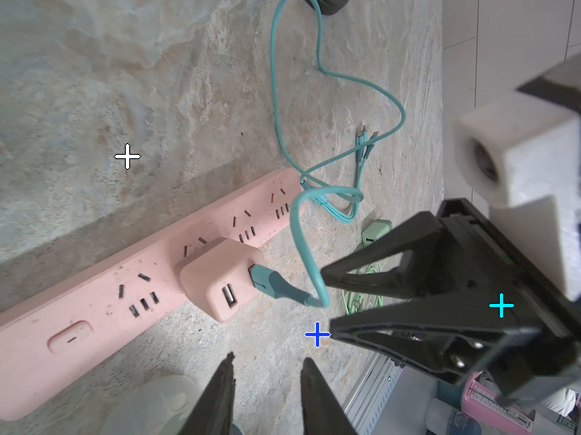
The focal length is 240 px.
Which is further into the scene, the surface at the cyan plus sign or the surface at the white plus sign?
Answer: the surface at the white plus sign
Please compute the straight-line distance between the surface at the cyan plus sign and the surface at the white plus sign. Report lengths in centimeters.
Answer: My estimate is 21.3 centimetres.
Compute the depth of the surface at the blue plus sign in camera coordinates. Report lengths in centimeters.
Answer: Depth: 31.5 centimetres.
